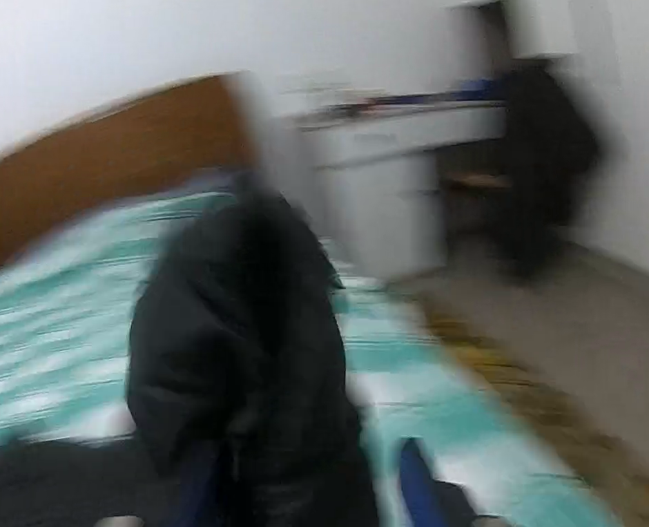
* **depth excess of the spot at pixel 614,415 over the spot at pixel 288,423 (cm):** 91.1
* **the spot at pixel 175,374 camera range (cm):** 10.0
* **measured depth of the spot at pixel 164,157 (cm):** 165.9
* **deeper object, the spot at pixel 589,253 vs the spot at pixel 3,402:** spot at pixel 589,253
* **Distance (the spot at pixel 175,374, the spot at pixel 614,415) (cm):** 136.5
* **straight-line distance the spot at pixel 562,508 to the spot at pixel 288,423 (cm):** 38.1
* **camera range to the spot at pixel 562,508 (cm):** 32.2
